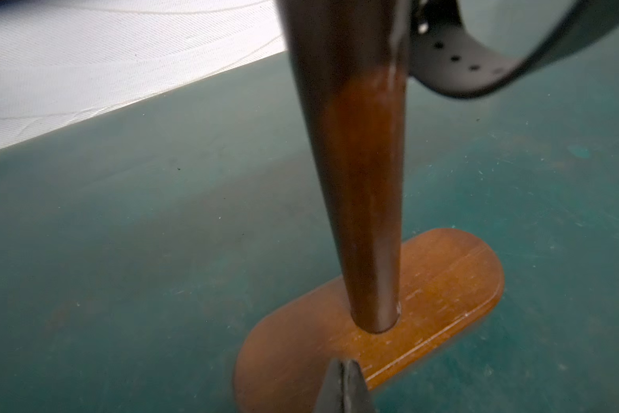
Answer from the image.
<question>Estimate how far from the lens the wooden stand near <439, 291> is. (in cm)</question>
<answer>11.3</answer>
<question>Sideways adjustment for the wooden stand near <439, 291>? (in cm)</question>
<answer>right by 4.1</answer>
